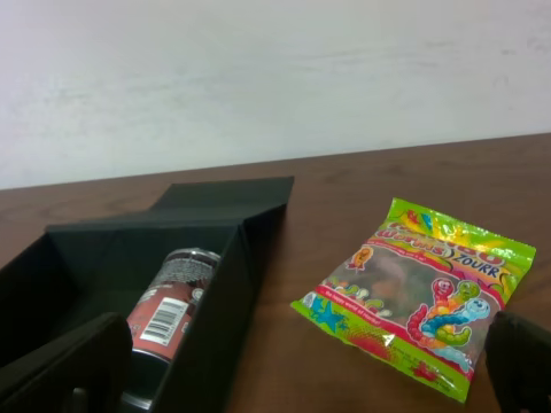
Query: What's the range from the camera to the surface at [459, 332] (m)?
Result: 0.250
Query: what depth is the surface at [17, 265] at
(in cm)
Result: 33.1
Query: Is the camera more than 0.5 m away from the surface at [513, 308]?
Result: No
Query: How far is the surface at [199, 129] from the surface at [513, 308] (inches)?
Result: 19.7
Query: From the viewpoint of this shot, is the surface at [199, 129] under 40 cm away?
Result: No
